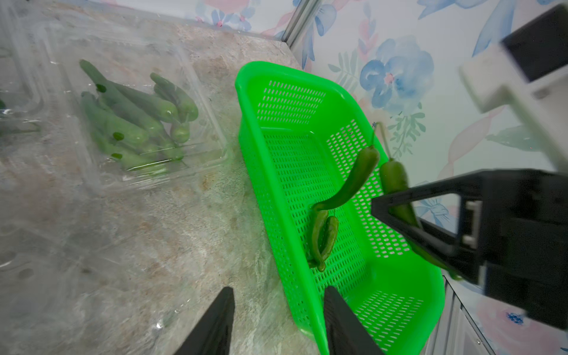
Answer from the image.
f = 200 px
> Test: the container at pixel (127, 56) width greater than 70 millimetres? (Y/N)
Y
> how far between the green basket at pixel (306, 130) and the container at pixel (127, 56)
[mm] Say it as you would aloud.
three hundred thirteen millimetres
> I'd like the distance from the camera to the container at pixel (127, 56). [mm] Say it as you would aloud.
two hundred seventy-nine millimetres
